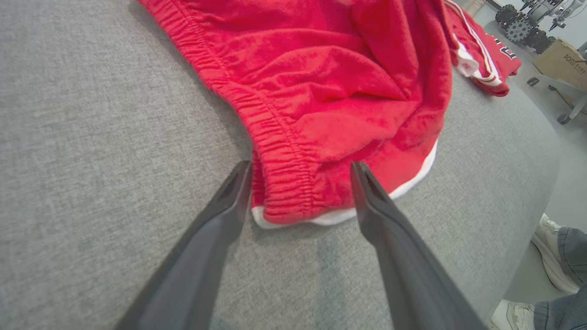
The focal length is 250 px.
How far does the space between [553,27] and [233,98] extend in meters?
4.01

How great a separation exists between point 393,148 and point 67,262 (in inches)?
6.54

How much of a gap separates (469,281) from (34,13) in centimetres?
30.2

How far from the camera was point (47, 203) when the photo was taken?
0.09 meters

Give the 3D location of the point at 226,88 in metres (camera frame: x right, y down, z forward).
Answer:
(-0.033, -0.039, 0.120)

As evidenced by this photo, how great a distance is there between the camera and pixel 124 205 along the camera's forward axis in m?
0.10

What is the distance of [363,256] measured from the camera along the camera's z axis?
4.96 inches

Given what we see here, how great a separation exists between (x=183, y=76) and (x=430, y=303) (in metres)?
0.15

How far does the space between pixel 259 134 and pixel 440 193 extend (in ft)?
0.47

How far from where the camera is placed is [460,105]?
246 millimetres

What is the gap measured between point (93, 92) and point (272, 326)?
132 millimetres

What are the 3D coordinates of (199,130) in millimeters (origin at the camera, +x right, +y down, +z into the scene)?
(-47, -17, 121)

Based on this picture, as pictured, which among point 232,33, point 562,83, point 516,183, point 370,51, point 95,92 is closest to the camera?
point 95,92

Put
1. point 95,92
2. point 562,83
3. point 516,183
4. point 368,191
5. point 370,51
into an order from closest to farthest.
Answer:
point 368,191
point 95,92
point 370,51
point 516,183
point 562,83

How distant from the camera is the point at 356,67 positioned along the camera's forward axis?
14.9 cm

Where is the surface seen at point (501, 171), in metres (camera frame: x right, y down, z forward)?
(0.198, 0.006, 0.225)

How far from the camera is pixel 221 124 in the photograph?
5.01 inches

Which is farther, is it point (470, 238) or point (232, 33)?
point (470, 238)

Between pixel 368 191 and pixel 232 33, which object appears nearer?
pixel 368 191

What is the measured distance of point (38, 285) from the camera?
0.249 ft

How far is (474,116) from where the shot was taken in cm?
24.9

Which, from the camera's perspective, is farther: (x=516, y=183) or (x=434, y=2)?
(x=516, y=183)

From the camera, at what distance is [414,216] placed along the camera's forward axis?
15.2 centimetres
